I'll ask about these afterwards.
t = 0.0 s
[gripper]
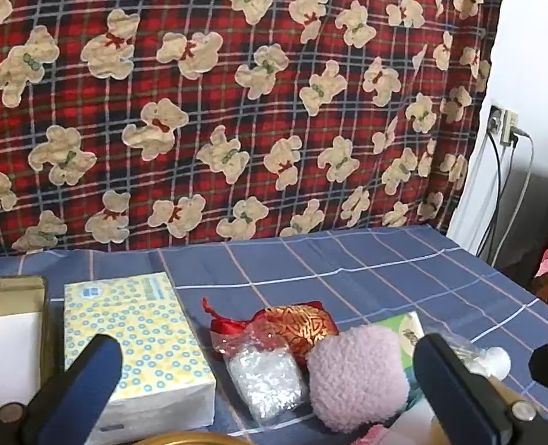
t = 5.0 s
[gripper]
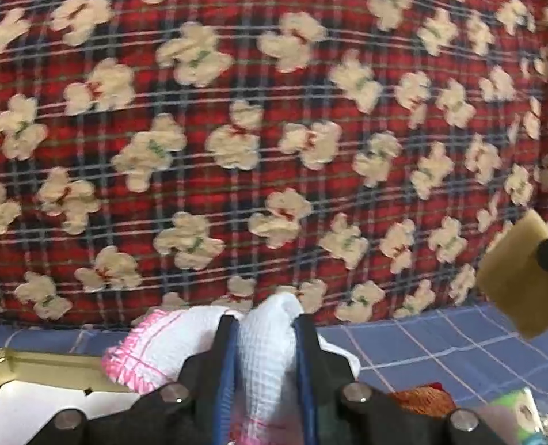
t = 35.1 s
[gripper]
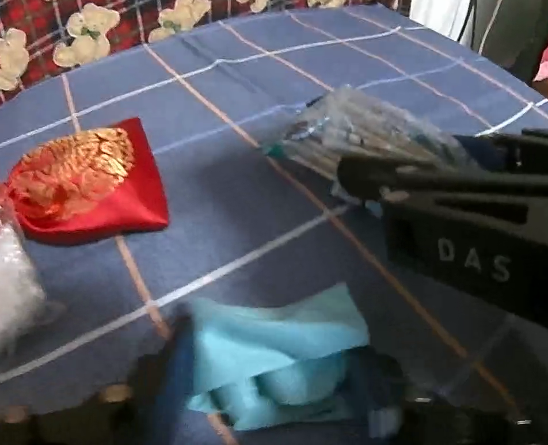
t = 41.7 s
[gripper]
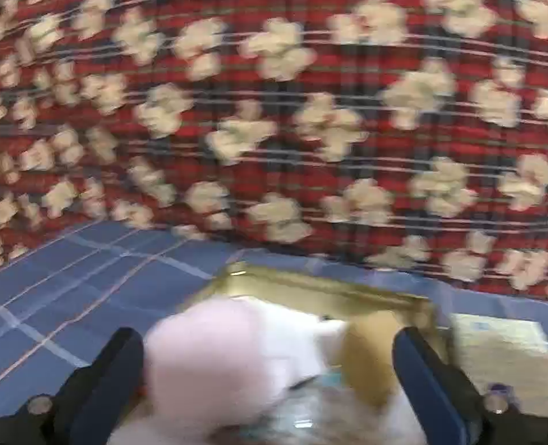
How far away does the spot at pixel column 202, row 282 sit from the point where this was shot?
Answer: 381 mm.
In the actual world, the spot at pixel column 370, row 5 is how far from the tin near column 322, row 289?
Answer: 297 mm.
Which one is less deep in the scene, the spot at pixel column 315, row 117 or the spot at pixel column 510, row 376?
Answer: The spot at pixel column 510, row 376.
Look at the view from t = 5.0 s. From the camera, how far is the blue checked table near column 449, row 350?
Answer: 412 mm.
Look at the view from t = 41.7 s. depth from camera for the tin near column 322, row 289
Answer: 324 mm.
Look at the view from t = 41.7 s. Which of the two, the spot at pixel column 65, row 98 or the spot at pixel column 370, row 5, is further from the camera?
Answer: The spot at pixel column 65, row 98.
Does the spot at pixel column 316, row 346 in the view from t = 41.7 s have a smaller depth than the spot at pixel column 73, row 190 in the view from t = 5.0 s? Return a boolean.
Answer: True
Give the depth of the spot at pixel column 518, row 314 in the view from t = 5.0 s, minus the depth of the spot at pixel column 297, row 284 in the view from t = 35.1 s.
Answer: 35 mm.
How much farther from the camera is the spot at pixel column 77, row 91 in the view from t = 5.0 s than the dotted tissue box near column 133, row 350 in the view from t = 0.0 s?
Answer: 111 mm.
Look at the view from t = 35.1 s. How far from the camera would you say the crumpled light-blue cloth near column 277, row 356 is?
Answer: 101 mm.
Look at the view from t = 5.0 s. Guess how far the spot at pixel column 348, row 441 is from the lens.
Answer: 66 mm.
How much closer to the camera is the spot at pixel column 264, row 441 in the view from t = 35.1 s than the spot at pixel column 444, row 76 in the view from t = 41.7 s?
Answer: 216 mm.
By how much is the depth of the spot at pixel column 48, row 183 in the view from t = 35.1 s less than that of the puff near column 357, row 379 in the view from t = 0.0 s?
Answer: 90 mm.
